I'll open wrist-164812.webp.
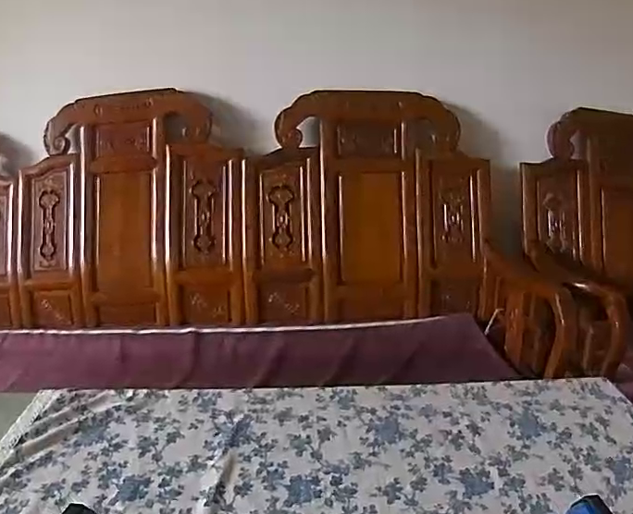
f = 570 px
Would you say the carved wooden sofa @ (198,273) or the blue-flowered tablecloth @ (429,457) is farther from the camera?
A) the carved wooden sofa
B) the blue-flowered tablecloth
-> A)
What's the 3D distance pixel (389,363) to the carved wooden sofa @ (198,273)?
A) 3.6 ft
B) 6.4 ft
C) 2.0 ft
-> C)
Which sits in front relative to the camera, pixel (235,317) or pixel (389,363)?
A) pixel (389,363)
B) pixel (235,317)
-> A)
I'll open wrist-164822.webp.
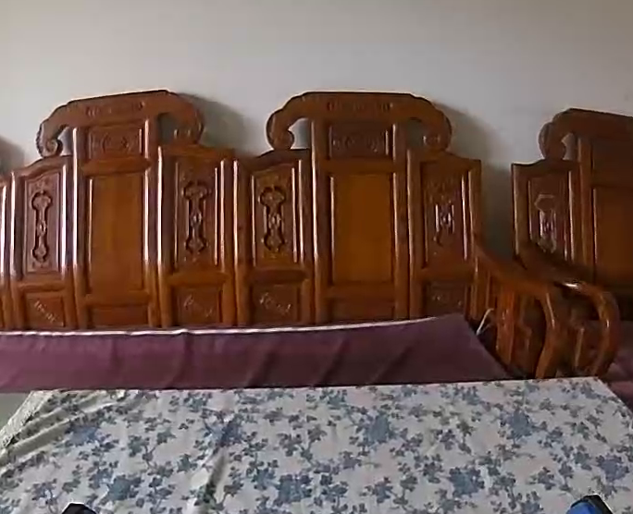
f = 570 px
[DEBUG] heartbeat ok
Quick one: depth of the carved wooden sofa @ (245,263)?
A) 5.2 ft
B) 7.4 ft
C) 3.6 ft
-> A)
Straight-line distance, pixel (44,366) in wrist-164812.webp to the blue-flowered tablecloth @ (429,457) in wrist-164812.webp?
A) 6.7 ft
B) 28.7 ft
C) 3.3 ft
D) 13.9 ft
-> C)
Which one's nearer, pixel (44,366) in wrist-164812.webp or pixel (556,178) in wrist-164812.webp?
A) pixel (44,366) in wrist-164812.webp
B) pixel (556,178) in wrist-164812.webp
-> A)
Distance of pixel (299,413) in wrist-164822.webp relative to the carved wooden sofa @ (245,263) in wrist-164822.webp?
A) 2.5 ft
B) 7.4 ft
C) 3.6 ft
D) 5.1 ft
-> A)
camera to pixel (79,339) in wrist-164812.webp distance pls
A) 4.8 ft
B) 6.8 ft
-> A)
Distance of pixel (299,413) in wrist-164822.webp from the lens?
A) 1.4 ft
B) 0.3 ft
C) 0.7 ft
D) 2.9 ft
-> D)
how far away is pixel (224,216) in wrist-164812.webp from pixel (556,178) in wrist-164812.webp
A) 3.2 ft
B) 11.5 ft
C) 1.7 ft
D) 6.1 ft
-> A)
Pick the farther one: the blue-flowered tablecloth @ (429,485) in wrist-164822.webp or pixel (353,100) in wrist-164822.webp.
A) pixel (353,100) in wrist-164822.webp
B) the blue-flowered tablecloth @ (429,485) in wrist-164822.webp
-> A)
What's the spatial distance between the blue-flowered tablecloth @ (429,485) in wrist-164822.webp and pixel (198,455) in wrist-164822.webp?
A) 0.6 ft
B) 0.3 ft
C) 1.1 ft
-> C)
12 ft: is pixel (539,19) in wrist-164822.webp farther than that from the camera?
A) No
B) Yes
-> A)
